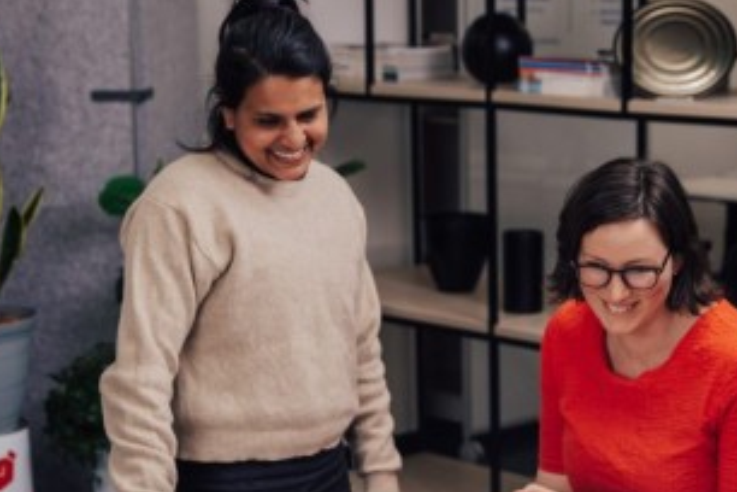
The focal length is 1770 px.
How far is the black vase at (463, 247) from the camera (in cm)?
430.9
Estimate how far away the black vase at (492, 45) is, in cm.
403.5
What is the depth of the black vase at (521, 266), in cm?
407.0
